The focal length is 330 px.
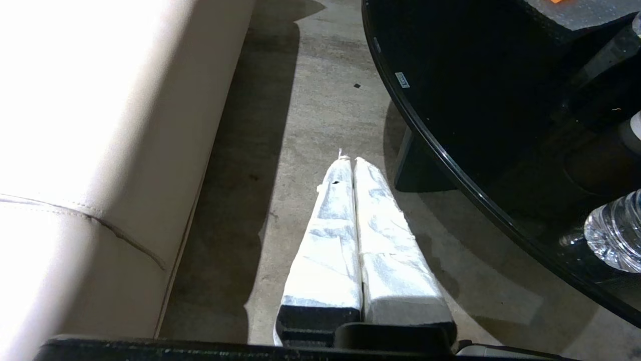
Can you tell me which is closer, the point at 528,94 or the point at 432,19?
the point at 528,94

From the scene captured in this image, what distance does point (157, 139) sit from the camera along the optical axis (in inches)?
15.13

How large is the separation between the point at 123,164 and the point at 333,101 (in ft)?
2.24

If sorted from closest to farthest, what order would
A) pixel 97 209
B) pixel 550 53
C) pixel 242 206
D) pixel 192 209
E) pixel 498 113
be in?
pixel 97 209, pixel 498 113, pixel 550 53, pixel 192 209, pixel 242 206

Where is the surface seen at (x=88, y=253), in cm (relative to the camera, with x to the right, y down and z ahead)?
(-20.8, 6.0, 28.9)

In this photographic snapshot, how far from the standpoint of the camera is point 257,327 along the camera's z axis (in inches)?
25.21

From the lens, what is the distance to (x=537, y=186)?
33.8cm

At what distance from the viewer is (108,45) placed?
367mm

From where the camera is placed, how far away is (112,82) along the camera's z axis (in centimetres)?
34.8

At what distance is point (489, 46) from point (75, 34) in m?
0.52

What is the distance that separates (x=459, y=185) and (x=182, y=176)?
1.250ft

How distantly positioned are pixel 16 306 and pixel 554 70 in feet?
2.07

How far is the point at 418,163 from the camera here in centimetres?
66.4

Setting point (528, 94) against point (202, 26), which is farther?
point (202, 26)

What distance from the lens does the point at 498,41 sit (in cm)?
44.9

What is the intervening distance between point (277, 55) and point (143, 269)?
78.5 centimetres

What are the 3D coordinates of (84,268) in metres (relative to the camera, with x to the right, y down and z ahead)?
(-0.208, 0.072, 0.284)

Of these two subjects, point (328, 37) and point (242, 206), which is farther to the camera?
point (328, 37)

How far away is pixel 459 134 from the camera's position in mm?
360

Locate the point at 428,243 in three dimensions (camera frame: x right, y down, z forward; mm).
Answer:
(252, 133, 756)

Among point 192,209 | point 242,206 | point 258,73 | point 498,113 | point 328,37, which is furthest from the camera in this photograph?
point 328,37

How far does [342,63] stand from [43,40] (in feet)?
2.55

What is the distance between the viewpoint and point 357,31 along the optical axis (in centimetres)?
108.0
